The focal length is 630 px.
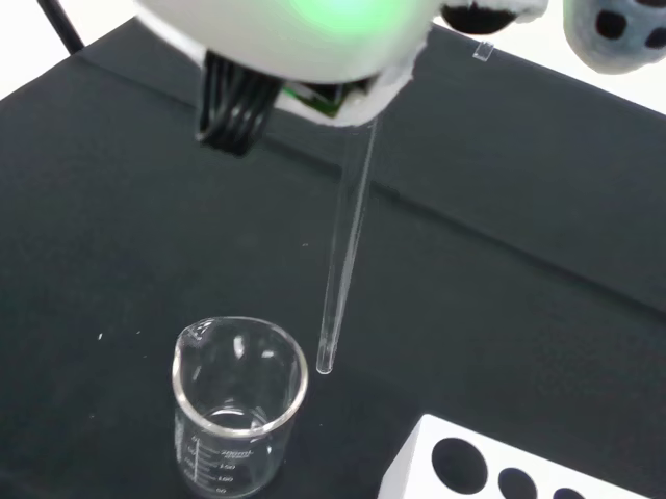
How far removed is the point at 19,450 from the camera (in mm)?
369

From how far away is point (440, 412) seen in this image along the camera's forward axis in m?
0.437

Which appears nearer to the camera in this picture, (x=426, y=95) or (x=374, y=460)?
(x=374, y=460)

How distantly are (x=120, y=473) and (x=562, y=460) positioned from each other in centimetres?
28.3

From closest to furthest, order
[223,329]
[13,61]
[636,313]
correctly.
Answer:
[223,329], [636,313], [13,61]

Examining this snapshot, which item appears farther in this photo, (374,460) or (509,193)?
(509,193)

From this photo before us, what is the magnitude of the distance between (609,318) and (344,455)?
0.259 meters

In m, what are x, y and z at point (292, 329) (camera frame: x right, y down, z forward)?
(-0.031, 0.057, 0.459)

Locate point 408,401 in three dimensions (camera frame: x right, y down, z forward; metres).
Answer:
(0.050, 0.104, 0.438)

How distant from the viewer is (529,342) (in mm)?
492

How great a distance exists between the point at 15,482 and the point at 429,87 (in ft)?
1.775

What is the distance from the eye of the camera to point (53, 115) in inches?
21.97

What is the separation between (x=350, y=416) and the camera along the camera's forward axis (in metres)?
0.422

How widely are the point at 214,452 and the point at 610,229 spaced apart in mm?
438

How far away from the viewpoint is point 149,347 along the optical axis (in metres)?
0.427

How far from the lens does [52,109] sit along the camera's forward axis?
0.563 metres

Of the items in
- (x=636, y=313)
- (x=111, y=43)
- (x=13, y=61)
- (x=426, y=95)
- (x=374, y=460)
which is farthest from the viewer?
(x=426, y=95)

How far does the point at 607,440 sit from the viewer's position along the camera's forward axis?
0.447 metres

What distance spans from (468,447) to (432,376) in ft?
0.403

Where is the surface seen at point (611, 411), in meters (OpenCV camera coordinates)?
(0.199, 0.117, 0.465)

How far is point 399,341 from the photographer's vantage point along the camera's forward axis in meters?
0.469

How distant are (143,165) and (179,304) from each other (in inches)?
5.82

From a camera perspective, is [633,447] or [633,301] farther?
[633,301]
